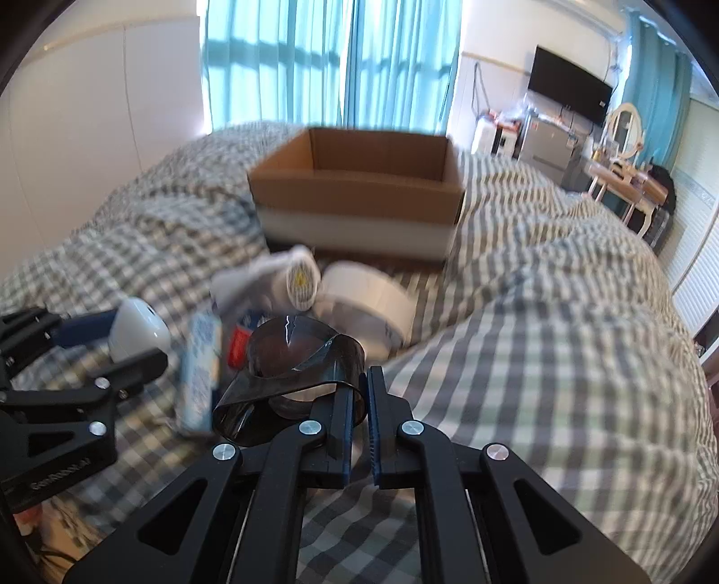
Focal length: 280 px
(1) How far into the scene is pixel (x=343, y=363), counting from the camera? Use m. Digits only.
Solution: 0.107
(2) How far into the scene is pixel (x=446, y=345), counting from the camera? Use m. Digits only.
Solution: 0.176
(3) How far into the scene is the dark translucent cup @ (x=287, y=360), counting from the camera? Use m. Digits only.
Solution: 0.111
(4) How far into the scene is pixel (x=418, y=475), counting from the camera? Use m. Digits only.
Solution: 0.062
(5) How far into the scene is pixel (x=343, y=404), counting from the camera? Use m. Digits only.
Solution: 0.087
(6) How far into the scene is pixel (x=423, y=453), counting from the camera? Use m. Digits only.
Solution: 0.064
